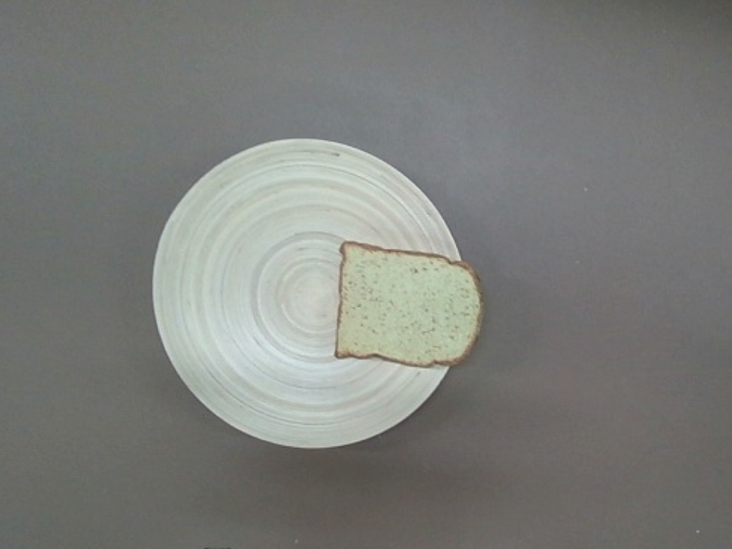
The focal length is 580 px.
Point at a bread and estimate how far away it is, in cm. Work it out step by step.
Position in the image: (410, 305)
Opposite edges: (340, 299), (481, 315)
Span in the image = √((481 - 340)² + (315 - 299)²) = 142 px
Physical span ≈ 14.0 cm
Distance = focal length · physical span / span in the image = 580 · 14.0 / 142 = 57.2 cm
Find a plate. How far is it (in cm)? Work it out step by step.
Position in the image: (248, 252)
Opposite edges: (285, 445), (321, 141)
Span in the image = √((321 - 285)² + (445 - 141)²) = 306 px
Physical span ≈ 30.0 cm
Distance = focal length · physical span / span in the image = 580 · 30.0 / 306 = 56.9 cm
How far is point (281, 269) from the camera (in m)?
0.58
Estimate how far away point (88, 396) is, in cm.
59.4
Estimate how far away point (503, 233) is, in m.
0.60
